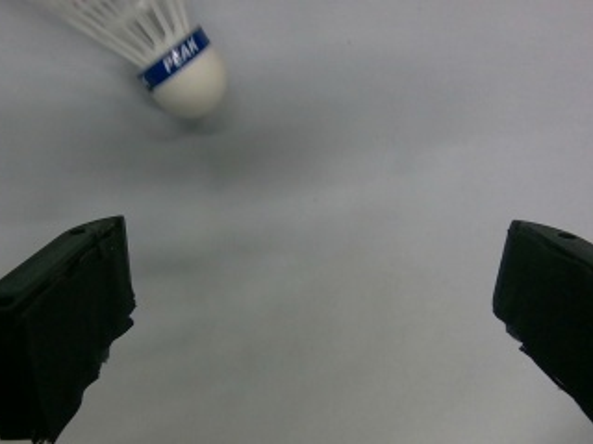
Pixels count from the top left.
1. What is the depth value of the spot at pixel (125, 119), in mm? Use a full sentence.
The distance from the camera to the spot at pixel (125, 119) is 135 mm.
2. How far into the scene is the spot at pixel (210, 197), counting from the camera, in mm? Use a full sentence.
Along the camera's viewing axis, the spot at pixel (210, 197) is 147 mm out.
3. What depth would a depth sensor at the camera report for the spot at pixel (199, 135), in mm? Use a full sentence.
From the lens, the spot at pixel (199, 135) is about 143 mm away.
4. The shuttlecock at pixel (178, 56) is how far from the camera, in mm? Use a full sentence.
Relative to the camera, the shuttlecock at pixel (178, 56) sits at a depth of 115 mm.
5. distance camera the spot at pixel (269, 80)
Use mm. Use a full sentence.
Seen from the camera, the spot at pixel (269, 80) lies at a depth of 149 mm.
